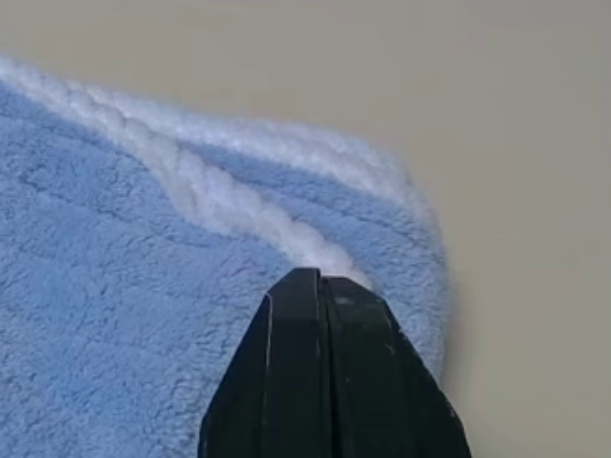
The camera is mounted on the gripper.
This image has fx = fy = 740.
Is the spot at x=110, y=406 nearer the camera than the spot at x=507, y=254 is?
Answer:
yep
Is the spot at x=110, y=179 nearer the camera than the spot at x=485, y=123 is?
Answer:
yep
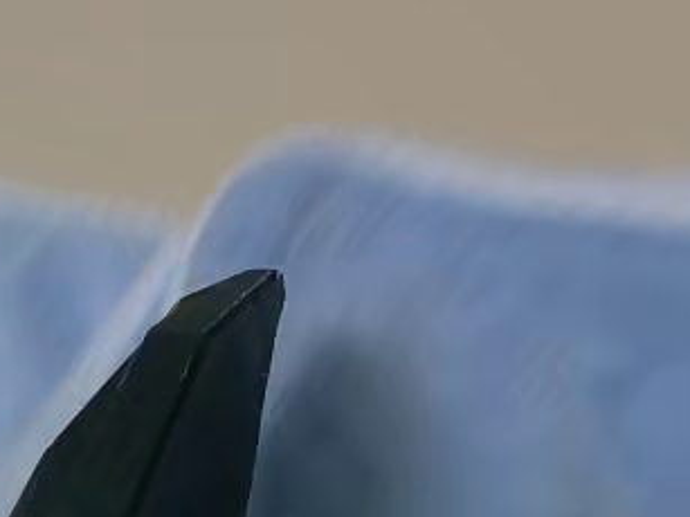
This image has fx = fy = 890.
Is the spot at x=124, y=493 nearer the camera than the spot at x=457, y=313 is?
Answer:
yep
Is the spot at x=520, y=407 nearer the camera than the spot at x=153, y=502 is?
Answer:
nope
